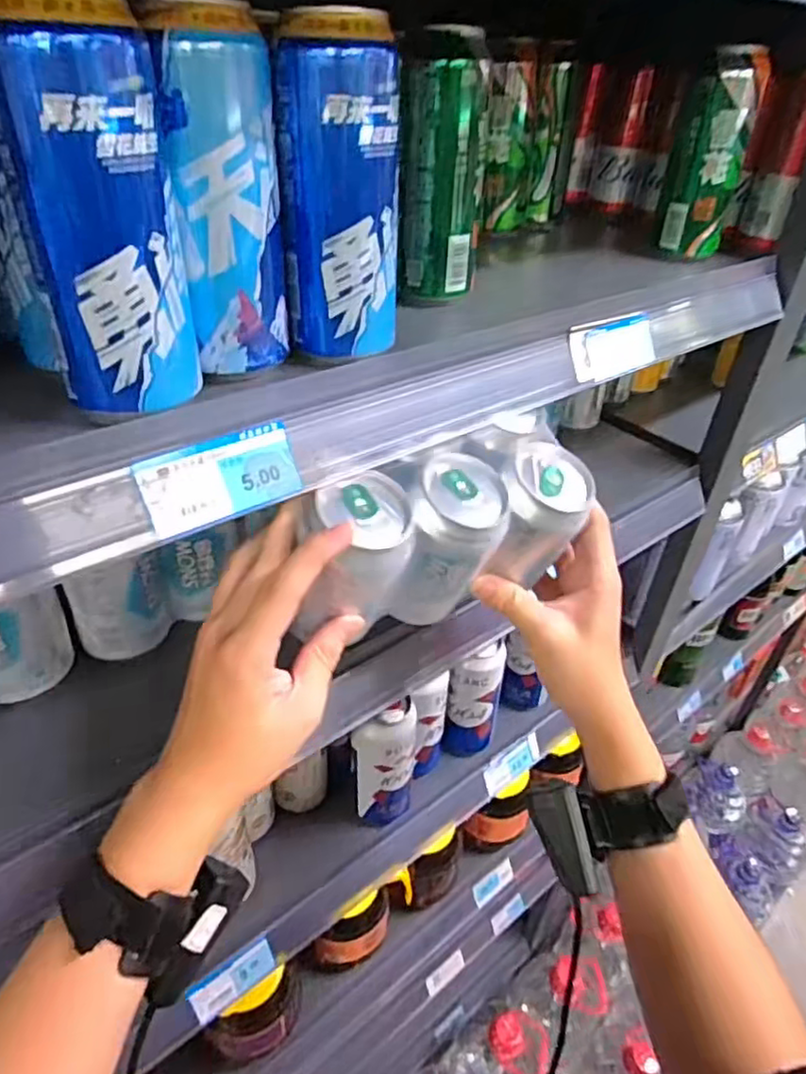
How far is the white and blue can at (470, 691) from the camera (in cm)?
74.5
